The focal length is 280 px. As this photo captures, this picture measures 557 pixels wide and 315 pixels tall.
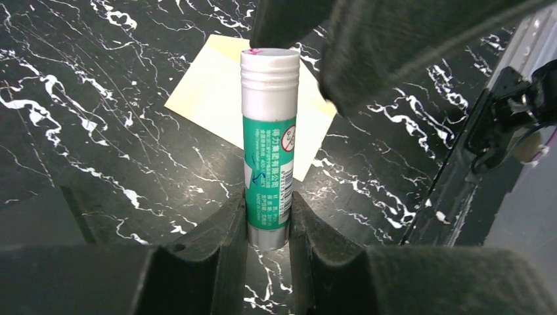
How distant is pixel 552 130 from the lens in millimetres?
527

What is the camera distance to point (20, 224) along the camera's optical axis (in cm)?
30.8

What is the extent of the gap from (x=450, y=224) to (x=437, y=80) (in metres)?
0.25

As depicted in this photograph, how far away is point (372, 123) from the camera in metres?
0.45

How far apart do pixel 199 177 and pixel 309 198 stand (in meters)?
0.16

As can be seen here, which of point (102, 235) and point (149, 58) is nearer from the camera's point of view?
point (102, 235)

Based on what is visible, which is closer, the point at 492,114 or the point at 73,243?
the point at 73,243

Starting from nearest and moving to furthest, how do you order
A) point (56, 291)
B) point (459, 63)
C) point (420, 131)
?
point (56, 291) < point (420, 131) < point (459, 63)

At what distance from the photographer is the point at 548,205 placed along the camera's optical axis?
0.50 m

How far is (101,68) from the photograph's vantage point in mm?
381

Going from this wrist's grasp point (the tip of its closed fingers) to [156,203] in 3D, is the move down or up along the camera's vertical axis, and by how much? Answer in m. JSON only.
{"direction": "down", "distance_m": 0.038}

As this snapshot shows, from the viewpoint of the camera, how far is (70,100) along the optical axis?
366 mm

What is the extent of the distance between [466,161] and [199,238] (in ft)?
1.74

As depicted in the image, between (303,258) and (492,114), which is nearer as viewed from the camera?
(303,258)

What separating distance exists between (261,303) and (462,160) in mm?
399

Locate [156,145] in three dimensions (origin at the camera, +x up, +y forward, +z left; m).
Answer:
(0.020, 0.378, 0.156)

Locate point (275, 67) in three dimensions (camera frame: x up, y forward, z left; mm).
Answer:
(28, 86, -1)

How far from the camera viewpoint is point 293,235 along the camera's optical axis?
106 millimetres

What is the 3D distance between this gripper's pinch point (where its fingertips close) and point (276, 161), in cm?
5.0

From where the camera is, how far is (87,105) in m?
0.37

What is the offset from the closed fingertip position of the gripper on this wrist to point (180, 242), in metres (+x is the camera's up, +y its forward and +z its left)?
(-0.006, -0.069, 0.024)

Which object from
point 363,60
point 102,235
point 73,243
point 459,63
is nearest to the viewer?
point 363,60

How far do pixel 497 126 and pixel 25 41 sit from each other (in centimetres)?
73.4

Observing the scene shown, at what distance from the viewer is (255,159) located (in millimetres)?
102

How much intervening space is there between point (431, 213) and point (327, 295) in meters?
0.46

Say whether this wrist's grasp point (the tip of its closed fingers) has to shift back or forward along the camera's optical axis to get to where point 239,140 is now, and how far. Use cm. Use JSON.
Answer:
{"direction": "forward", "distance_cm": 25.3}

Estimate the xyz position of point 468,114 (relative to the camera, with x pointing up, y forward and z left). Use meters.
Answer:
(0.081, 0.497, -0.346)
